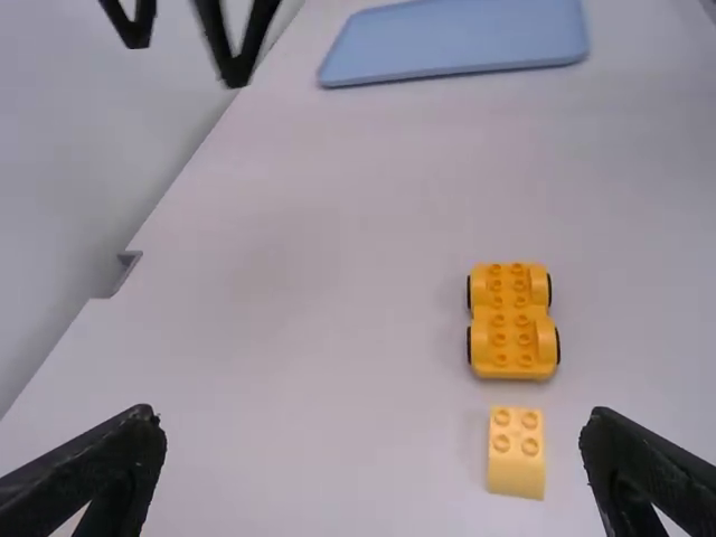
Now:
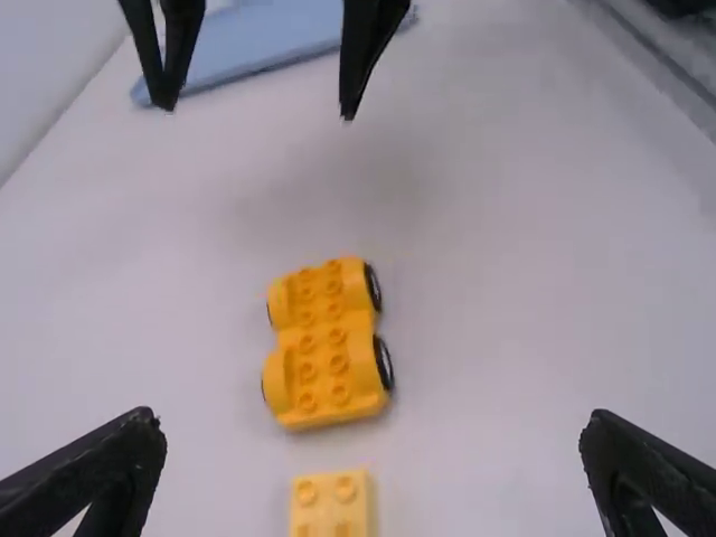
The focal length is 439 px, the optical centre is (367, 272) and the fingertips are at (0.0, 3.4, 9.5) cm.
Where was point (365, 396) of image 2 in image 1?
[544, 365]
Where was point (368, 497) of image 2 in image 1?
[542, 428]
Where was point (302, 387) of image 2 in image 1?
[496, 349]
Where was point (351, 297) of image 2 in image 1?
[536, 294]
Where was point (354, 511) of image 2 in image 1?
[535, 434]
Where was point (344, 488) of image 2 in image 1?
[530, 419]
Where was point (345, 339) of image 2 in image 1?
[533, 323]
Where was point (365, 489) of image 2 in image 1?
[542, 423]
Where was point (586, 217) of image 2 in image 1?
out of view
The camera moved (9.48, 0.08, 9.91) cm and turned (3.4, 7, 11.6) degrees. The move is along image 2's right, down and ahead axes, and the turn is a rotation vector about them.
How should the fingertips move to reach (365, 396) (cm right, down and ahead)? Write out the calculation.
Match in image 1: (544, 365)
Lens distortion: small
With the camera's turn undone = (544, 365) rotated by (-3.4, -7, -11.6) degrees = (503, 357)
Shift in x = 503 - 365 = 138 px
Pixels from centre = 503 - 367 = 136 px
Depth = (focal length * move right - pixels from centre * move ahead) / shift = (439 * 9.48 - 136 * 9.91) / 138 = (4161.72 - 1347.76) / 138 = 2813.96 / 138 = 20.4 cm
Right of the camera = (x - centre x) * depth / focal length = (365 - 367) * 20.4 / 439 = -0.1 cm
Down from the camera = (y - centre y) * depth / focal length = (396 - 272) * 20.4 / 439 = 5.8 cm
From the fingertips = (right, down, depth) - fingertips = (-0.1, 5.8, 20.4) - (0.0, 3.4, 9.5) = (-0.1, 2.4, 10.9) cm
Between the fingers? no
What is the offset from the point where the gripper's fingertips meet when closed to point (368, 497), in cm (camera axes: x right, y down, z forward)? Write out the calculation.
Match in image 1: (542, 428)
Lens distortion: small
With the camera's turn undone = (542, 428) rotated by (-3.4, -7, -11.6) degrees = (515, 418)
Shift in x = 515 - 368 = 147 px
Pixels from centre = 515 - 367 = 148 px
Depth = (focal length * move right - pixels from centre * move ahead) / shift = (439 * 9.48 - 148 * 9.91) / 147 = (4161.72 - 1466.68) / 147 = 2695.04 / 147 = 18.3 cm
Right of the camera = (x - centre x) * depth / focal length = (368 - 367) * 18.3 / 439 = 0.0 cm
Down from the camera = (y - centre y) * depth / focal length = (497 - 272) * 18.3 / 439 = 9.4 cm
From the fingertips = (right, down, depth) - fingertips = (0.0, 9.4, 18.3) - (0.0, 3.4, 9.5) = (0.0, 6.0, 8.8) cm
Between the fingers? no
